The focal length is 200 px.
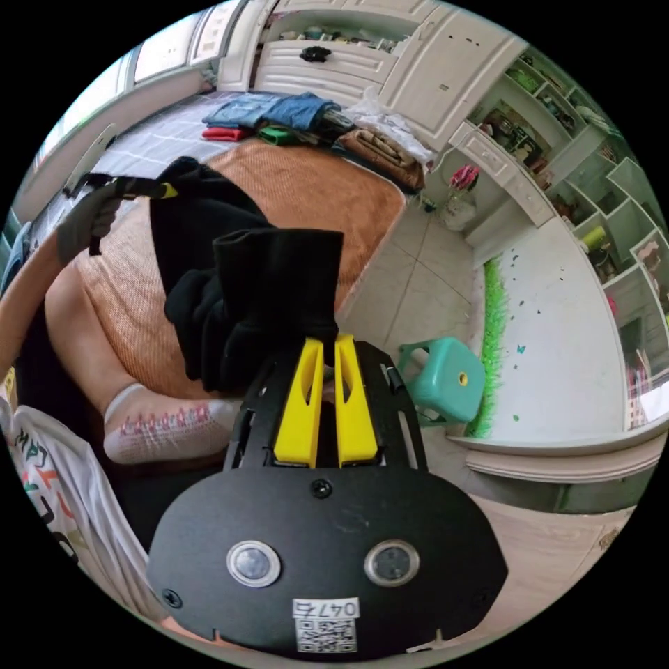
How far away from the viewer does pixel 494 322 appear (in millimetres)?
1043

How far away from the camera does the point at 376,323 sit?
1028mm

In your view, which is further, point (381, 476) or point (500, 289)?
point (500, 289)

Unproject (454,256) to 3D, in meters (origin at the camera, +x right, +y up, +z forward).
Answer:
(1.038, 0.720, 1.457)

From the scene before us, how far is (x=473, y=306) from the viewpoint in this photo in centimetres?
129.4

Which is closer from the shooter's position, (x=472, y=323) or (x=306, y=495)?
(x=306, y=495)

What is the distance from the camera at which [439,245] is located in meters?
1.43

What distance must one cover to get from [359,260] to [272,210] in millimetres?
257

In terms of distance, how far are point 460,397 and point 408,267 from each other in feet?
2.98

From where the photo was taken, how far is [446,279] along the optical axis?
4.334ft

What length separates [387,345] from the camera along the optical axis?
3.320 ft

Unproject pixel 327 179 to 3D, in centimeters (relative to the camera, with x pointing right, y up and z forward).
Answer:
(-3.3, 51.9, 51.4)

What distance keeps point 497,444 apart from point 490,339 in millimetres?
645

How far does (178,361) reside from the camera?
0.26m

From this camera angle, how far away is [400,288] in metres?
1.15

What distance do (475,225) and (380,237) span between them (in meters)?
1.83

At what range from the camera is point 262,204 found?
415 mm

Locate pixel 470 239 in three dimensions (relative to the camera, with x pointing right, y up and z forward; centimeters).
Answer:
(136.5, 101.6, 158.2)

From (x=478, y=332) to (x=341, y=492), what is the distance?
4.816 feet

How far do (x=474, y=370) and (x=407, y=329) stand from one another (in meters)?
0.45

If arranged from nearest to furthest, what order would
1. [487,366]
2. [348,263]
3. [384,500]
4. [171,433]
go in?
[384,500] → [171,433] → [348,263] → [487,366]

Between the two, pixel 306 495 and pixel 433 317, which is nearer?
pixel 306 495

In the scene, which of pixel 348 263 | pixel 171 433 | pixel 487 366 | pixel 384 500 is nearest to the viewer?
pixel 384 500
